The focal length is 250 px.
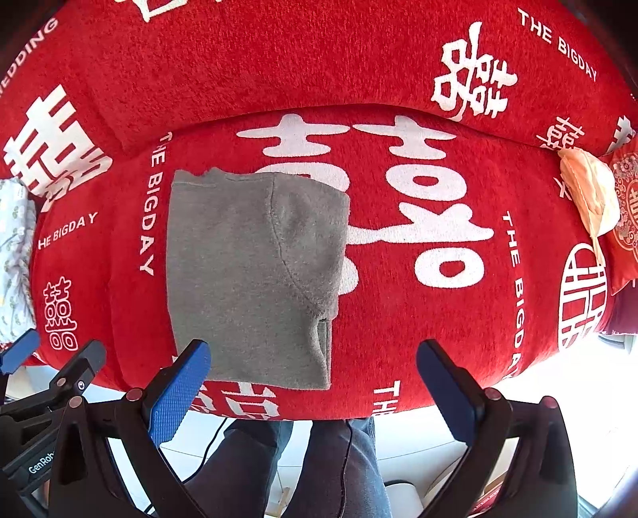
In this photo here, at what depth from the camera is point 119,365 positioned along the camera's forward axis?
33.0 cm

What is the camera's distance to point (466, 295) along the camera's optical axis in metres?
0.291

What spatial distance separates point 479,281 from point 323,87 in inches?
13.60

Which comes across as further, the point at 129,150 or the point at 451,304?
the point at 129,150

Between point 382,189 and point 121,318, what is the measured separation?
1.515 ft

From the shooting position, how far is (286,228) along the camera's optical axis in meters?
0.265

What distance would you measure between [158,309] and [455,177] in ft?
1.605

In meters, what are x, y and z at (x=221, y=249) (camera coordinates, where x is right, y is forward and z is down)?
(-0.103, 0.264, -0.024)

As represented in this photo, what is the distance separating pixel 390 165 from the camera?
1.047ft

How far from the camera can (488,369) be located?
0.292 meters

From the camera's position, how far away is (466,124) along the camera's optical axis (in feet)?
1.020

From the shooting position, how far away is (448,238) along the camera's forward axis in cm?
30.1

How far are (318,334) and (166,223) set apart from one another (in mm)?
274

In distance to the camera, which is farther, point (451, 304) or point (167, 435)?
point (451, 304)

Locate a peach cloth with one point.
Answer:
(589, 195)

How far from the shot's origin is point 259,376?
0.256m

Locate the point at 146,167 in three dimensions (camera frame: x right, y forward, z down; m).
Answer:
(-0.306, 0.347, -0.191)

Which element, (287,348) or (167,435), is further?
(287,348)
